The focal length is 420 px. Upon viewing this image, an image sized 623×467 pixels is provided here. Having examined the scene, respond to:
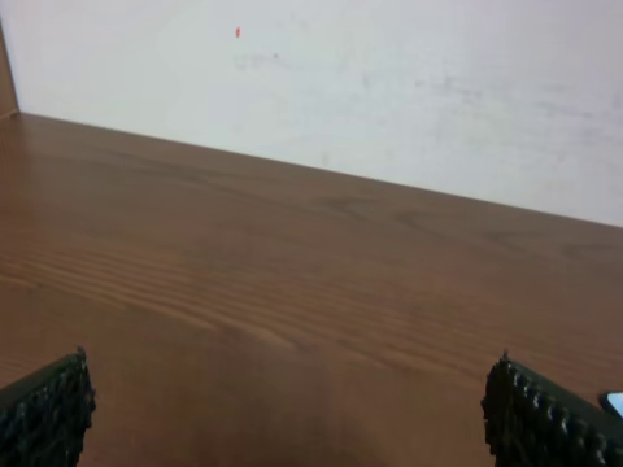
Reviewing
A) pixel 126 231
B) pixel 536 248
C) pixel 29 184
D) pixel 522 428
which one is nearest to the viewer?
pixel 522 428

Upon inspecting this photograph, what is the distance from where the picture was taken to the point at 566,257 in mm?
508

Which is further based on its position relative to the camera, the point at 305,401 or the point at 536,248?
the point at 536,248

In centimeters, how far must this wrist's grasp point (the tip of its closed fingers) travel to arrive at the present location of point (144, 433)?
19.8

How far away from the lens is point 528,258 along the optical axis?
1.615 feet

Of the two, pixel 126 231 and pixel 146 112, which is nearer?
pixel 126 231

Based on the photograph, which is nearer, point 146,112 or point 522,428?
point 522,428

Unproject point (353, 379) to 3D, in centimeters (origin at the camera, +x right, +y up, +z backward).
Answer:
(3.0, -10.6, -30.6)

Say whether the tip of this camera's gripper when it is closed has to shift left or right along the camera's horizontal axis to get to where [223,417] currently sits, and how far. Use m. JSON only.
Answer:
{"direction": "left", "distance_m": 0.051}

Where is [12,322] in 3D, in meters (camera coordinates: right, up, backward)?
(-0.220, -0.066, -0.299)

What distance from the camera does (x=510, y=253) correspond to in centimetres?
49.4

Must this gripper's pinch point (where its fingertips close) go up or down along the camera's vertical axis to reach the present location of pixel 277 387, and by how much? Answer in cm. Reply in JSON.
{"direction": "down", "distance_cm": 7.2}

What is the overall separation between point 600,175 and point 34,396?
0.68 metres

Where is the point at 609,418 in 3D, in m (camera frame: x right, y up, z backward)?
(0.049, -0.030, -0.070)

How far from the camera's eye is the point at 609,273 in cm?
49.1

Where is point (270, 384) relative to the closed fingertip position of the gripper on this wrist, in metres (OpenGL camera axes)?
(-0.023, -0.071, -0.195)

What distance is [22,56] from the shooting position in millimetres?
594

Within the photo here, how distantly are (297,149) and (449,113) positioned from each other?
0.691 feet

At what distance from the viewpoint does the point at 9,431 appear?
6.9 centimetres

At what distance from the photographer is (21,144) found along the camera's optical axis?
0.55 m

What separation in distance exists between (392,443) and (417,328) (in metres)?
0.11

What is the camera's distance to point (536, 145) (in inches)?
22.33

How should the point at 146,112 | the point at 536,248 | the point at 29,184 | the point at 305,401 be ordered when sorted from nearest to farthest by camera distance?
the point at 305,401 < the point at 29,184 < the point at 536,248 < the point at 146,112

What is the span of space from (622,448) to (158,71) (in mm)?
633

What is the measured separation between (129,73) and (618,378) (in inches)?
25.93

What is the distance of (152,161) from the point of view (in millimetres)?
564

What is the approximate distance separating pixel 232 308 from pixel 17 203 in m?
0.28
